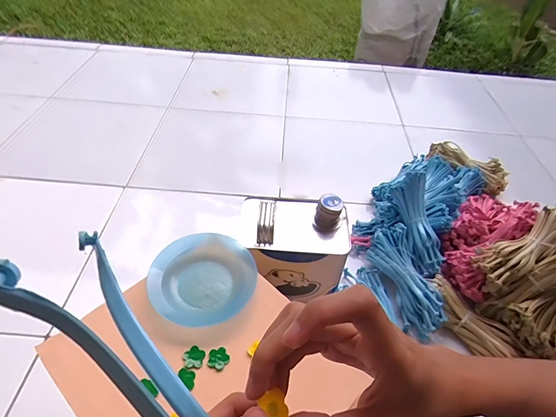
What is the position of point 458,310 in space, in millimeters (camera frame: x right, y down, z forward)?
(336, 191, 661)

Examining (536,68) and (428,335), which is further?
(536,68)

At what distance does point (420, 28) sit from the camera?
62.04 inches

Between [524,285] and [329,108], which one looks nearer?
[524,285]

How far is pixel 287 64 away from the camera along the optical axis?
4.553 ft

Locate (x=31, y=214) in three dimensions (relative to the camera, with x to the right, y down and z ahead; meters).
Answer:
(-0.653, 0.017, 0.938)

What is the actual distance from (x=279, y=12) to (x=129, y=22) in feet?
3.083

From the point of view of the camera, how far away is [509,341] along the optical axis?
0.619 metres

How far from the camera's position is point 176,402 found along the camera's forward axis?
188 millimetres

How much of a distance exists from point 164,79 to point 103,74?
23.9cm

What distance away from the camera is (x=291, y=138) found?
1.360 metres

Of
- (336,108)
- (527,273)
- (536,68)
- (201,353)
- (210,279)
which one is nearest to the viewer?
(201,353)

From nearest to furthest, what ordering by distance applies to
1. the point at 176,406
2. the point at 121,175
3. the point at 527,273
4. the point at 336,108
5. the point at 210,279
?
the point at 176,406
the point at 210,279
the point at 527,273
the point at 121,175
the point at 336,108

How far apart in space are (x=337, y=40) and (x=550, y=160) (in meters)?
1.445

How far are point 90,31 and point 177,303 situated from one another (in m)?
2.087

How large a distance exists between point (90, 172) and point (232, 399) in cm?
95.6

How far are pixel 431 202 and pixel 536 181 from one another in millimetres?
809

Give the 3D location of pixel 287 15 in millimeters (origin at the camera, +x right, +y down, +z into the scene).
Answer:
(64, -1274, 2344)

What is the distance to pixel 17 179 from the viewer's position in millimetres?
907

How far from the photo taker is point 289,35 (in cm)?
216.6

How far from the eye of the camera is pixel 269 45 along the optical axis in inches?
81.75

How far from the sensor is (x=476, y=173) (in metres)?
0.883

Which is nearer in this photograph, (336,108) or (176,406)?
(176,406)
